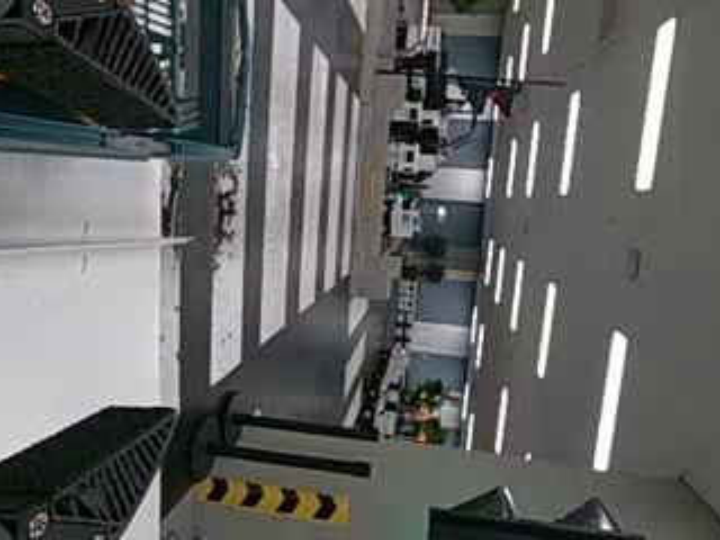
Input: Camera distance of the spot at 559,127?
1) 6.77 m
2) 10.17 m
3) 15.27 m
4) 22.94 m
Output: 1) 6.77 m
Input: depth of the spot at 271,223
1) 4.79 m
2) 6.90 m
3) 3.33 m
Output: 3) 3.33 m
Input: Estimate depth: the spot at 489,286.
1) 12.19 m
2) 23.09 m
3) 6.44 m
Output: 1) 12.19 m
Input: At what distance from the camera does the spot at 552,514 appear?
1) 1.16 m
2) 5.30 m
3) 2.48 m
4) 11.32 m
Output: 3) 2.48 m
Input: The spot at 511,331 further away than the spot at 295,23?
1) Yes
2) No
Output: 1) Yes
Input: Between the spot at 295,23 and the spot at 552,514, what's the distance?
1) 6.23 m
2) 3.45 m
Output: 2) 3.45 m
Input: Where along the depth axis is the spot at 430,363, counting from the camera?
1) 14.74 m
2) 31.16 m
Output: 1) 14.74 m
